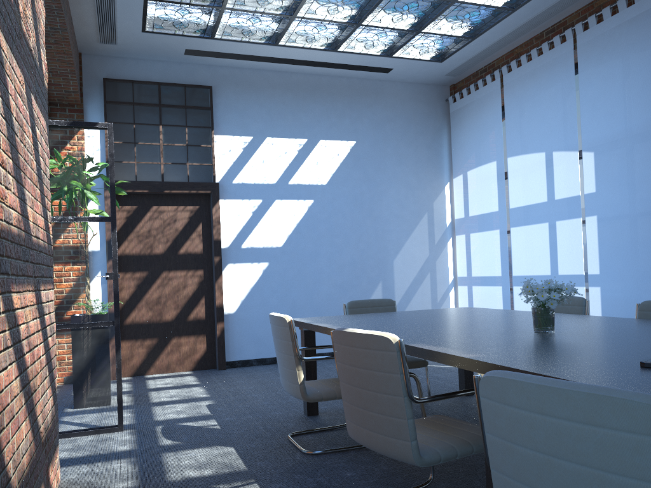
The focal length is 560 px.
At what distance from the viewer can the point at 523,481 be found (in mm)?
1347

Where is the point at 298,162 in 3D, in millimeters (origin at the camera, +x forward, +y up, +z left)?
(7800, 1443, 374)

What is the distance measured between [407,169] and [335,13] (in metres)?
2.82

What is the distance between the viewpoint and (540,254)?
678 centimetres

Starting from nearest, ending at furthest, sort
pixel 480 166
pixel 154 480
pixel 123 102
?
pixel 154 480, pixel 123 102, pixel 480 166

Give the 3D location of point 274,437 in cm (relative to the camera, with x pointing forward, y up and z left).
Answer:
(413, -125, 38)

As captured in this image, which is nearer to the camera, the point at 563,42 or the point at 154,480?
the point at 154,480

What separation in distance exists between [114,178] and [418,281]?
198 inches

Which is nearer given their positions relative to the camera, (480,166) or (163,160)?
(163,160)

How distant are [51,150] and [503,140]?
20.3ft

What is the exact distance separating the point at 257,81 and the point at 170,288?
3.02m

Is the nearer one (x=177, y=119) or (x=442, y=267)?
(x=177, y=119)

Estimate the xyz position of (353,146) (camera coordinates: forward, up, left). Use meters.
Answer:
(8.08, 1.72, -0.40)

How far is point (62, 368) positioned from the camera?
4367mm

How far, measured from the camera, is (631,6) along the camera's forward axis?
5.47 m

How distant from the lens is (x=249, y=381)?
6401mm

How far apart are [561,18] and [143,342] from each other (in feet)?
20.7

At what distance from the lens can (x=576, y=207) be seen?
245 inches

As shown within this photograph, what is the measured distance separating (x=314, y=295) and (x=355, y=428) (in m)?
5.17

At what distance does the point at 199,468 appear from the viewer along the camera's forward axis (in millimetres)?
3511

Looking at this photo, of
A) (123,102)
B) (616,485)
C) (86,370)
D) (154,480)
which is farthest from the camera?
(123,102)

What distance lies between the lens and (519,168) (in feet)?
23.2

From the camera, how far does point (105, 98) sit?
6.92 m
